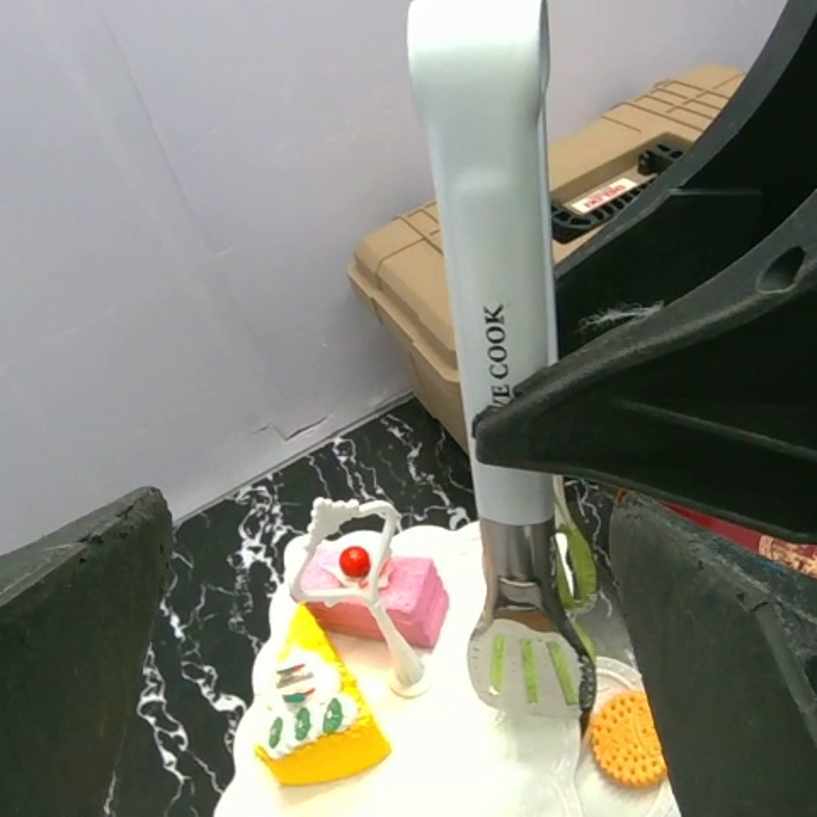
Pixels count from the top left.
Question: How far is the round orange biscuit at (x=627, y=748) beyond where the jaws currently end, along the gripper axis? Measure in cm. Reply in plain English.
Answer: To be level with the round orange biscuit at (x=627, y=748), the gripper must still advance 2.9 centimeters.

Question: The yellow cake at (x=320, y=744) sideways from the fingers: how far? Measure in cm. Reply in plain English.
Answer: To line the gripper up with the yellow cake at (x=320, y=744), it needs to move 2.8 centimeters left.

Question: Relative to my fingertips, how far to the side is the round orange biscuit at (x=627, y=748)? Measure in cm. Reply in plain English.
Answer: Taken left-right from the claw, the round orange biscuit at (x=627, y=748) is located 12.1 centimeters right.

